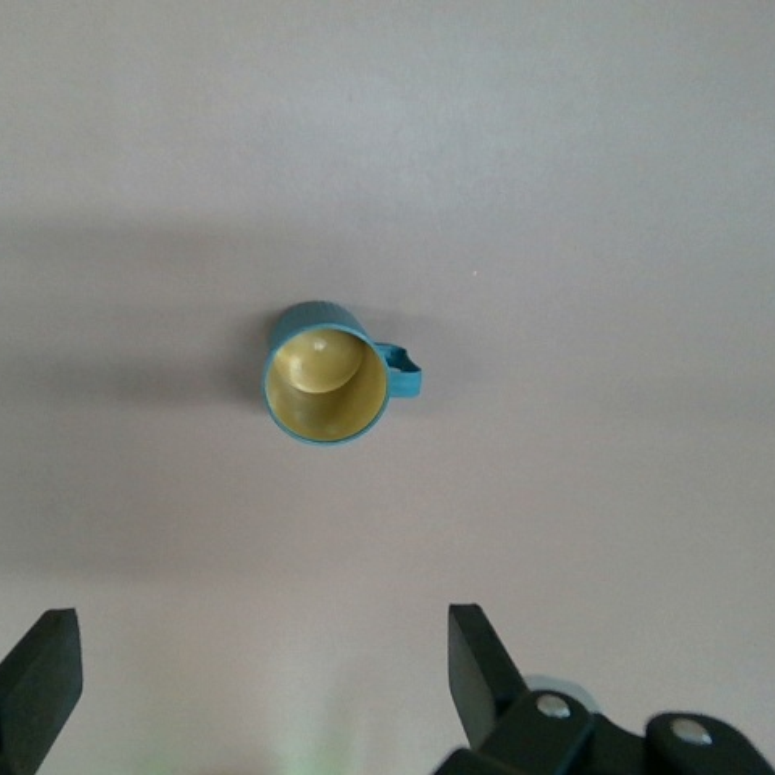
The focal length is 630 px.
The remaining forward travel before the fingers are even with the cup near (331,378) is 0.321 m.
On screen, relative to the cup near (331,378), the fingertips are lower.
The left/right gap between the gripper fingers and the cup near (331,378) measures 0.034 m right.
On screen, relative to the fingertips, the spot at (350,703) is lower.
